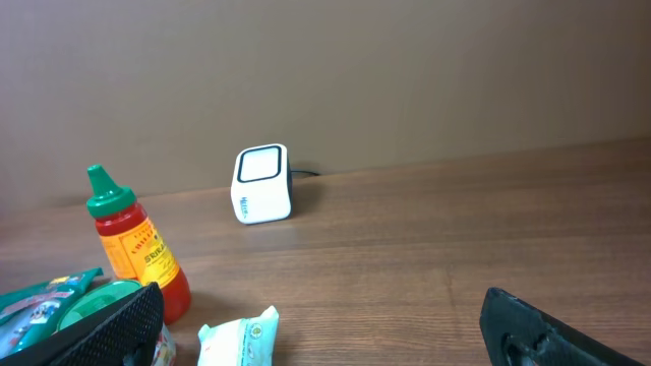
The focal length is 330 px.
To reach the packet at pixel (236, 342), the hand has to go left.
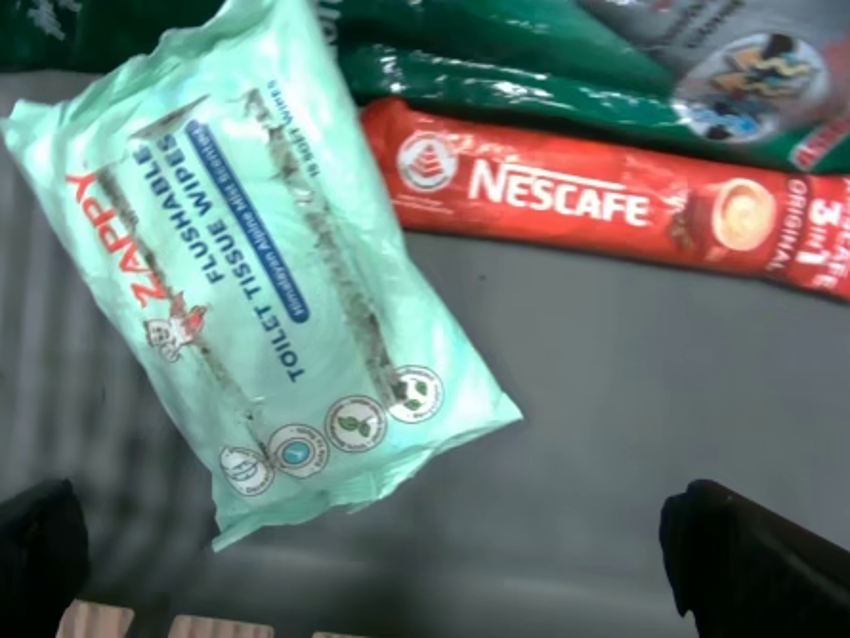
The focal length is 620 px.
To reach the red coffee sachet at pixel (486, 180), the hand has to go right.
